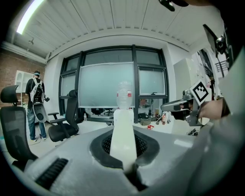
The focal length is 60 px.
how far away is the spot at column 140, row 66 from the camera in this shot about 138 cm
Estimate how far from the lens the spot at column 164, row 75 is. about 139 cm
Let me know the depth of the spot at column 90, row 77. about 151 cm
